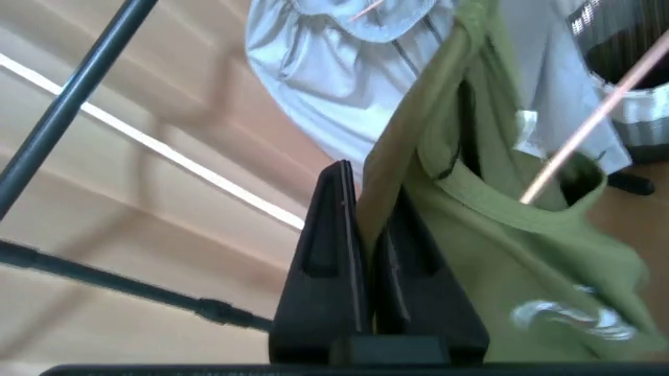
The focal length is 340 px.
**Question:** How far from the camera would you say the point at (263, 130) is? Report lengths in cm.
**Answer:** 71.0 cm.

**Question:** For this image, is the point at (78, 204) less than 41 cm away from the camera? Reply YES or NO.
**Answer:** NO.

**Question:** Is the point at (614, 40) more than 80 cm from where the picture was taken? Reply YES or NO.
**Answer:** YES.

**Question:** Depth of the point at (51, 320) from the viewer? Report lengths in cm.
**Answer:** 61.3 cm.

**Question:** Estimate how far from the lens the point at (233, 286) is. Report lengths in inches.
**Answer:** 31.1 in.

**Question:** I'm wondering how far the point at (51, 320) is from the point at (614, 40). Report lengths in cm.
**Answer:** 157.7 cm.

